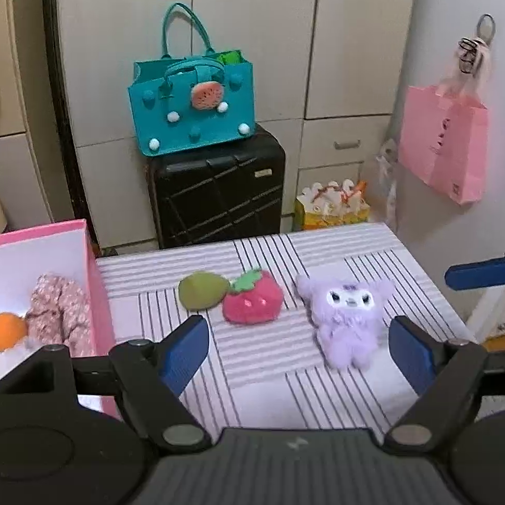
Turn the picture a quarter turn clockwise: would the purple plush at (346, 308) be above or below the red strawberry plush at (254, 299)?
Below.
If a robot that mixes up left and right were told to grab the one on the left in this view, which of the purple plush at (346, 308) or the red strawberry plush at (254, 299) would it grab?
The purple plush.
